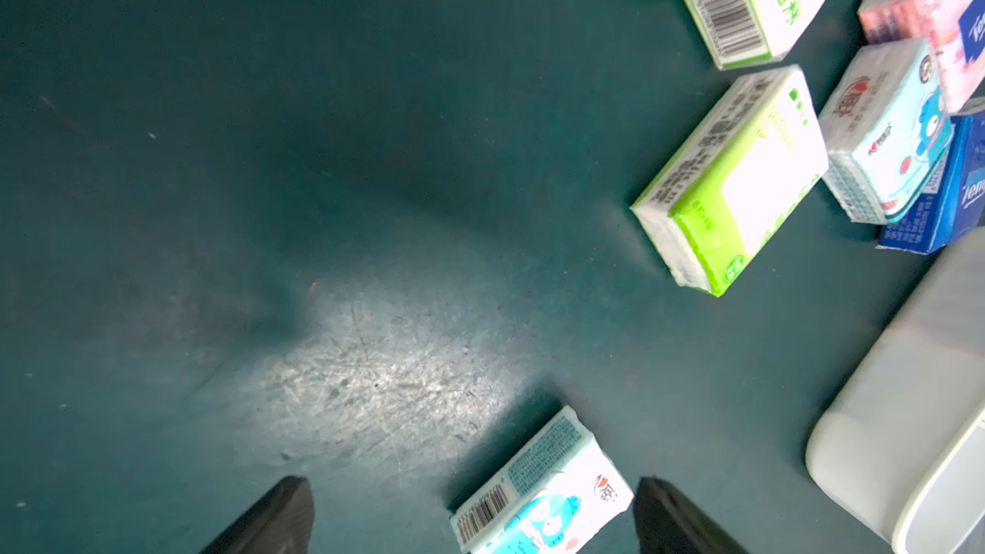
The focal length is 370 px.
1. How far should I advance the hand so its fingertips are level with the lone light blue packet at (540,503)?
4.0cm
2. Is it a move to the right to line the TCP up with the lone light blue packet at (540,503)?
yes
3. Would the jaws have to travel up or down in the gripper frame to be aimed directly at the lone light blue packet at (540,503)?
down
